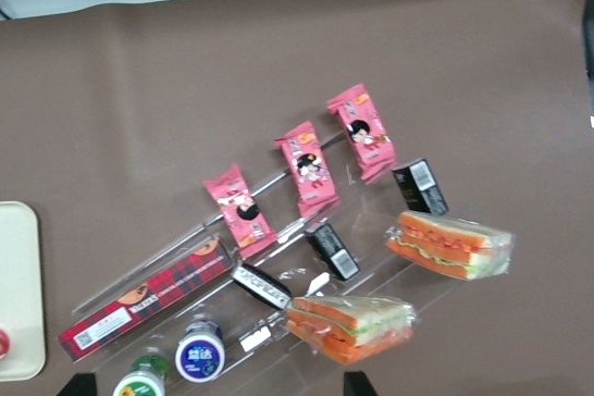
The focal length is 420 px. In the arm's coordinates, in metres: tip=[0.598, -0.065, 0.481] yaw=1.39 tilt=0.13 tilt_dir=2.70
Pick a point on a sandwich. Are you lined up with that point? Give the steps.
Sandwich: pixel (457, 248)
Where the gripper would land: (235, 276)
Error right in the picture ≈ 0.221 m
Error up in the picture ≈ 0.031 m
Picture right, in the arm's axes = (cos(yaw), sin(yaw)) = (cos(1.39), sin(1.39)) = (0.180, 0.984)
Picture up, in the arm's axes = (-sin(yaw), cos(yaw)) = (-0.984, 0.180)
Move = error right × picture right + error up × picture up = 0.221 × (0.180, 0.984) + 0.031 × (-0.984, 0.180) = (0.009, 0.223) m
Target = tip + move = (0.598, -0.065) + (0.009, 0.223) = (0.607, 0.158) m
Length of the move = √(0.009² + 0.223²) = 0.223 m
Lined up (within 0.02 m)? 0.223 ≥ 0.02, so no
